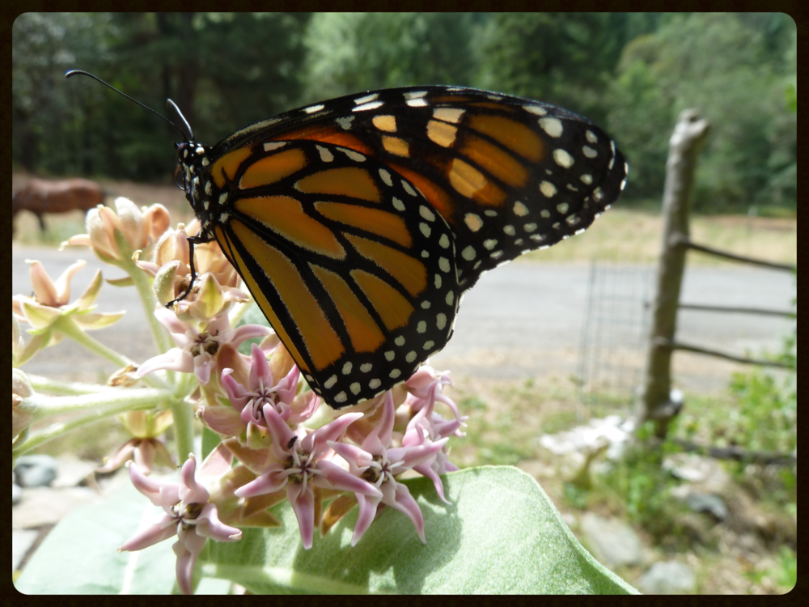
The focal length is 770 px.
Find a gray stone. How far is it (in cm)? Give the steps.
Location: (612, 541)
Opposite edges: (582, 518), (641, 562)
Apparent size = √((641 − 582)² + (562 − 518)²) = 74 px
Physical size ≈ 20.0 cm
Depth = focal length × physical size / apparent size = 770 × 20.0 / 74 = 208.1 cm
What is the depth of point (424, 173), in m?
0.97
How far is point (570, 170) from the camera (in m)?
0.97
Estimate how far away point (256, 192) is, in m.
0.98
